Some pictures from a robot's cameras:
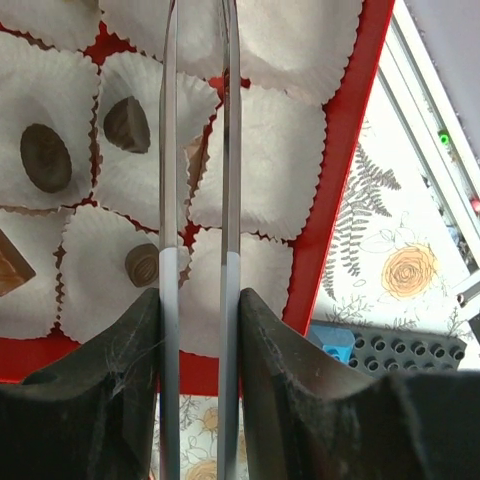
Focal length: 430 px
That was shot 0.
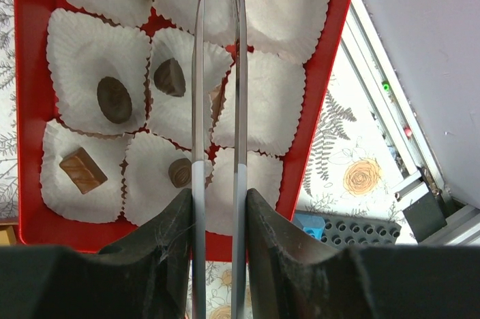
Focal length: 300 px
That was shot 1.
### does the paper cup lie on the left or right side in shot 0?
Left.

